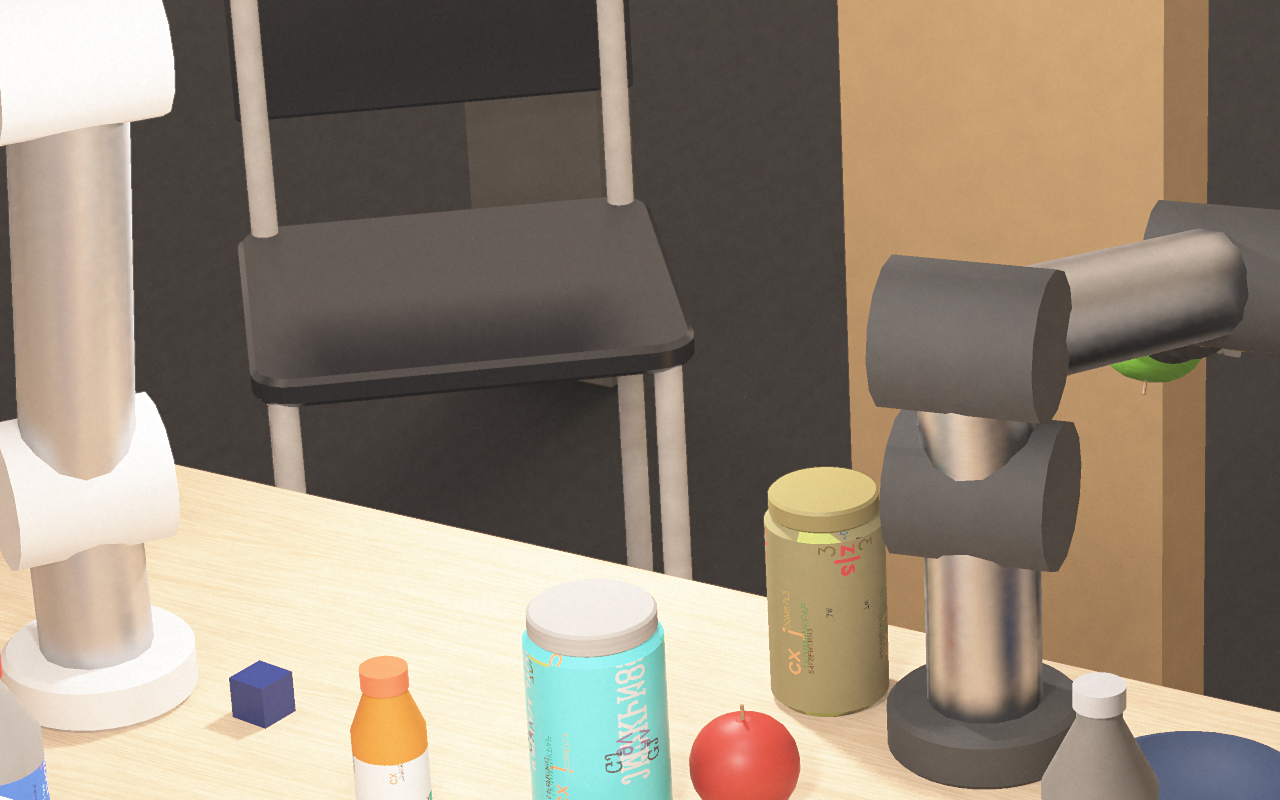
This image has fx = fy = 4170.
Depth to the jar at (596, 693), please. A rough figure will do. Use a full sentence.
The depth of the jar at (596, 693) is 2.5 m.

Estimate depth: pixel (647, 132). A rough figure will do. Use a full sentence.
Pixel (647, 132) appears at a camera distance of 6.0 m.

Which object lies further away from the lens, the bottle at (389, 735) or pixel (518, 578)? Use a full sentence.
Given the bottle at (389, 735) and pixel (518, 578), the farther one from the lens is pixel (518, 578).

